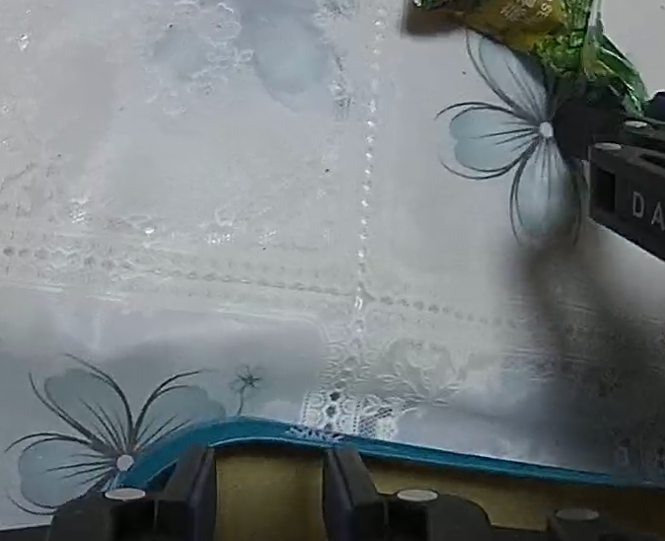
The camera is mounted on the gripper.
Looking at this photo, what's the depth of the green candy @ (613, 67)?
roughly 23.8 cm
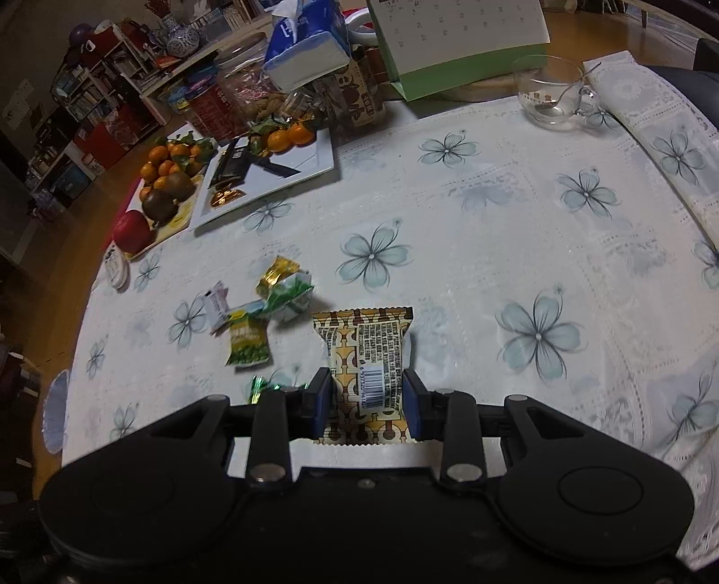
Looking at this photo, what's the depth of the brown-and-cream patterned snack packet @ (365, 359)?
roughly 14.5 cm
